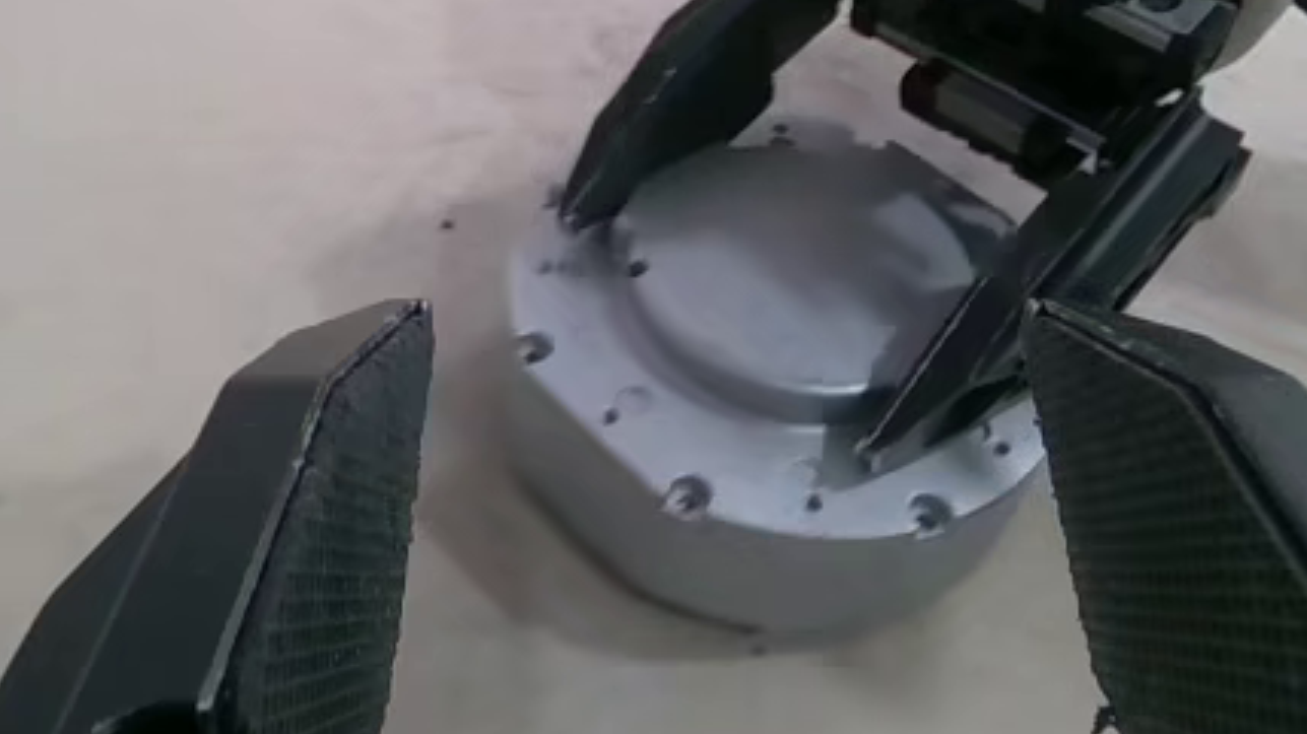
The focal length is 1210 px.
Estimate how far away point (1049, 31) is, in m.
0.186
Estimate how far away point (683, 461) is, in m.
0.163
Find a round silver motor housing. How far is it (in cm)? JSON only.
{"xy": [711, 342], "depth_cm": 17.4}
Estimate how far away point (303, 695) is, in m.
0.068
